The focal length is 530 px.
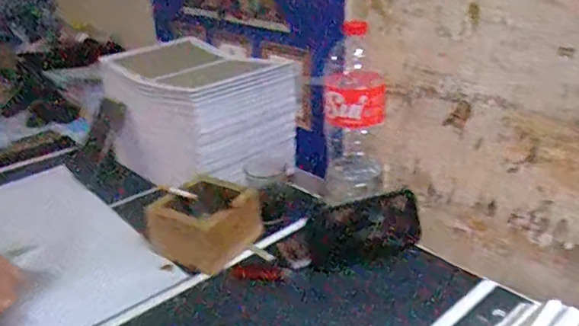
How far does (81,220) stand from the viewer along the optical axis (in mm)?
947

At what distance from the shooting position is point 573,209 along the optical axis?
0.656 metres

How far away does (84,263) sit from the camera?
0.921 metres

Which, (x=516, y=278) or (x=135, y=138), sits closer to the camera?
(x=516, y=278)

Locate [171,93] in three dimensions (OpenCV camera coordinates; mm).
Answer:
(-226, -134, 1008)

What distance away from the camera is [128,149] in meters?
1.023

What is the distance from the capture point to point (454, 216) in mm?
786

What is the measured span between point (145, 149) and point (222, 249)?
1.206 feet

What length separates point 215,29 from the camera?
3.287 feet

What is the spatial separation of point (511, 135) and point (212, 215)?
42.8 centimetres

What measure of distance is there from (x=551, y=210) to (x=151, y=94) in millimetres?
724

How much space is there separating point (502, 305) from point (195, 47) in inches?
27.57

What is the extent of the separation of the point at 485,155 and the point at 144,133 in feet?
2.060

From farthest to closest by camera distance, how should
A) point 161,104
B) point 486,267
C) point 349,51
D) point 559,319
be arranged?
point 161,104 → point 486,267 → point 349,51 → point 559,319

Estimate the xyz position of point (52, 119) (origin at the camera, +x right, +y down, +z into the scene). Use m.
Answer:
(-0.483, -0.088, 1.074)

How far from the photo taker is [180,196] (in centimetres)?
77.8

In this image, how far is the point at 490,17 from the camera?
651mm

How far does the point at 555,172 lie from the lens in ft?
2.156

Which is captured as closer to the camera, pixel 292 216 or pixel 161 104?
pixel 292 216

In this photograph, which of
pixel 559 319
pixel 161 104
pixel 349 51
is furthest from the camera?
pixel 161 104

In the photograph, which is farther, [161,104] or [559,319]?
[161,104]

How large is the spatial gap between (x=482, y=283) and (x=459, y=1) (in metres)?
0.366

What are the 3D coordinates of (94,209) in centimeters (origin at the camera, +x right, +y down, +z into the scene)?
(-35.4, 8.4, 95.4)
